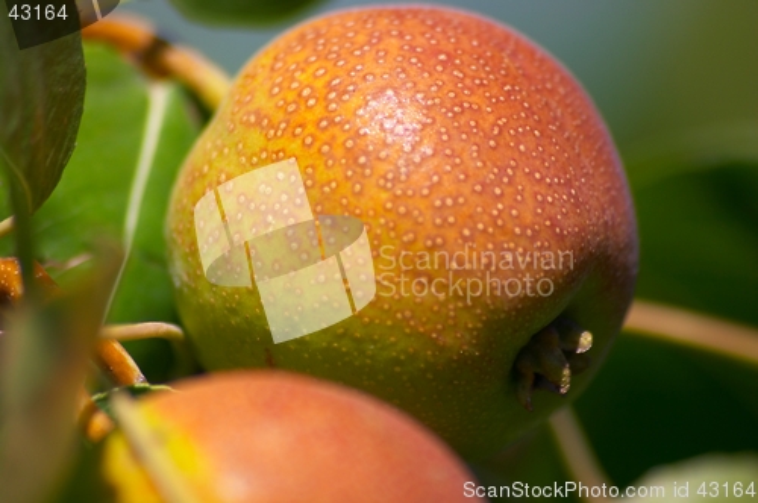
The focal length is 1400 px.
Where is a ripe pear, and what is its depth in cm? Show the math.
Pixel: (426, 211)
Opposite edges: (240, 79), (604, 352)
Apparent span = sqrt((604 - 240)^2 + (352 - 79)^2) = 455 px
Physical span: about 5.8 cm
Depth = focal length * physical span / apparent span = 1400 * 5.8 / 455 = 17.8 cm
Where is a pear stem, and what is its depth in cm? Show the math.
Pixel: (162, 56)
Opposite edges: (94, 23), (226, 91)
Apparent span = sqrt((226 - 94)^2 + (91 - 23)^2) = 148 px
Physical span: about 2.6 cm
Depth = focal length * physical span / apparent span = 1400 * 2.6 / 148 = 24.6 cm
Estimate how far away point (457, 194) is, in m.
0.170
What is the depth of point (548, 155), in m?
0.179
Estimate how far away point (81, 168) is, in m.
0.215
